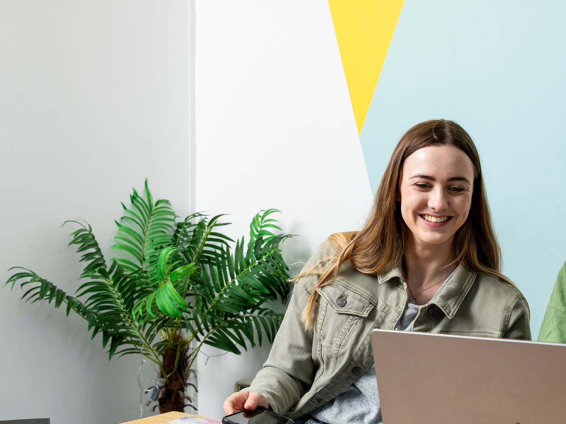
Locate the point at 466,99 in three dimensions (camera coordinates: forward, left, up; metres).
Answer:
(2.91, -0.66, 0.41)

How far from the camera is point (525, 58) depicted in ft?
9.07

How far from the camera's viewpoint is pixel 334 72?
10.8ft

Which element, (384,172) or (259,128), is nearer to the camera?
(384,172)

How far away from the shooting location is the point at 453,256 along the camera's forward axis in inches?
83.8

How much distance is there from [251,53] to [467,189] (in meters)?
1.75

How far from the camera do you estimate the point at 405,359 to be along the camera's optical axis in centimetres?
104

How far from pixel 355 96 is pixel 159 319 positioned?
46.1 inches

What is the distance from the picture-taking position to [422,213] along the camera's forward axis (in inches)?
81.2

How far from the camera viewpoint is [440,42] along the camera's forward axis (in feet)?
9.79

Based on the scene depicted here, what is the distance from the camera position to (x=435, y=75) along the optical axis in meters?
3.00

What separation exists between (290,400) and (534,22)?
158cm

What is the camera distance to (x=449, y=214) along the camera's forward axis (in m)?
2.04

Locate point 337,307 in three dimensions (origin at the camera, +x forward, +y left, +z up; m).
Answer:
(2.04, -0.14, -0.24)

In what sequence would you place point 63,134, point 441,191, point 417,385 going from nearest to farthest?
point 417,385, point 441,191, point 63,134

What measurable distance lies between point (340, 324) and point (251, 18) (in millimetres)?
1965

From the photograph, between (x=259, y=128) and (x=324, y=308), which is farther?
(x=259, y=128)

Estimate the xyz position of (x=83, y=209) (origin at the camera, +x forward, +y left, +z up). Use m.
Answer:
(3.44, 0.82, 0.01)

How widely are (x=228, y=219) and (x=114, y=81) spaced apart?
764 mm

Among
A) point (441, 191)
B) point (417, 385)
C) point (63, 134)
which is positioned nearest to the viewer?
point (417, 385)

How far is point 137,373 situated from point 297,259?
36.1 inches

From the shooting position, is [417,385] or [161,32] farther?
[161,32]

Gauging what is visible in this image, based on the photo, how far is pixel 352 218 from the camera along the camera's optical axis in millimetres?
3232
